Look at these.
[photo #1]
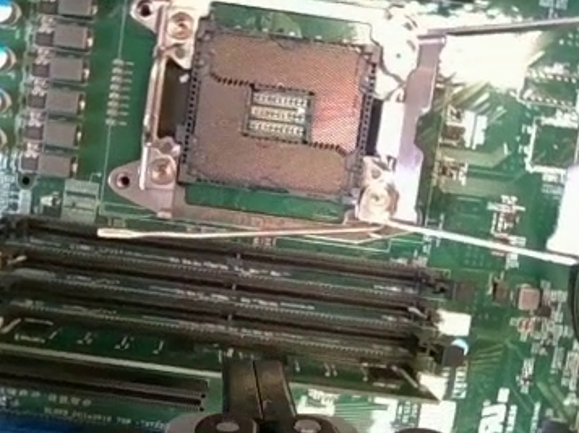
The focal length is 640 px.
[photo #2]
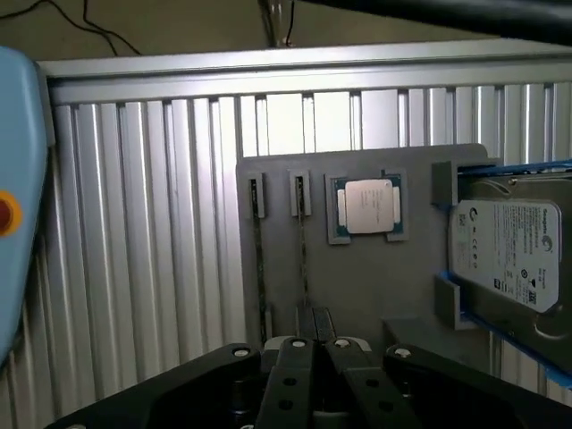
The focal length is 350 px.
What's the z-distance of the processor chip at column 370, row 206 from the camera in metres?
approx. 0.279 meters
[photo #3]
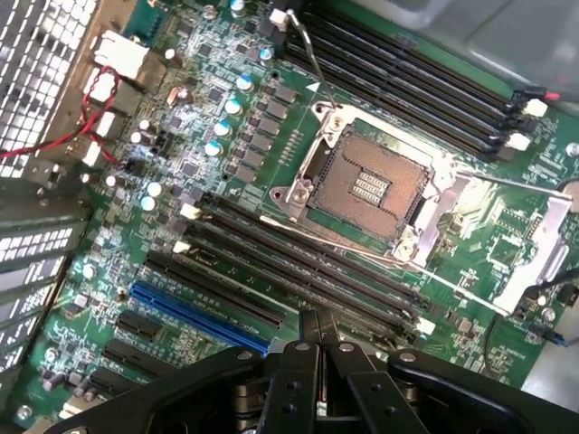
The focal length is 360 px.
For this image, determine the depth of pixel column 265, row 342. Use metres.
approx. 0.218 meters
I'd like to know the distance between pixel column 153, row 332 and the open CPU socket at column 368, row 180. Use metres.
approx. 0.156 meters
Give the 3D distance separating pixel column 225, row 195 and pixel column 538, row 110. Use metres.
approx. 0.181 meters
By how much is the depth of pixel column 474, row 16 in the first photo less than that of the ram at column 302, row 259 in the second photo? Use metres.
0.083 meters
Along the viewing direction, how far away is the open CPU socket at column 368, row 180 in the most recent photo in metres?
approx. 0.211 meters
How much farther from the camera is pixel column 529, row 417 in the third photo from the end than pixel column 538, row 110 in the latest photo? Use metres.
0.038 meters
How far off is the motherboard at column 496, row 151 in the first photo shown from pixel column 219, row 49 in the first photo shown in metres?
approx. 0.097 meters
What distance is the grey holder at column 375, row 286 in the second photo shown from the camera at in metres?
approx. 0.297 meters
